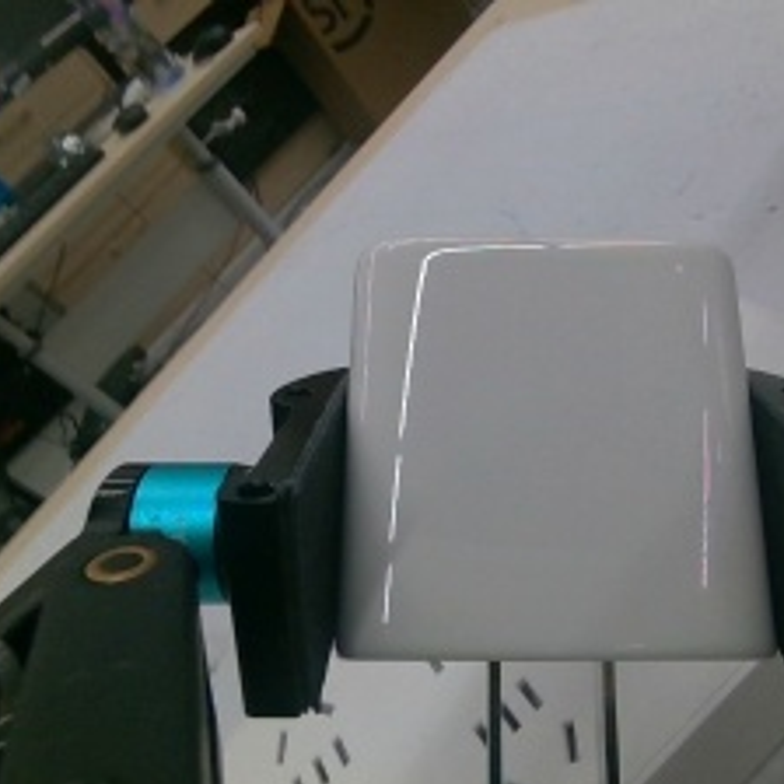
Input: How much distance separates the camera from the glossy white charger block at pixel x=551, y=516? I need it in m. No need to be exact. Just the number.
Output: 0.07
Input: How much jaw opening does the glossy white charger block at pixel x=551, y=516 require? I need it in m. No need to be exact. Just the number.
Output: 0.04
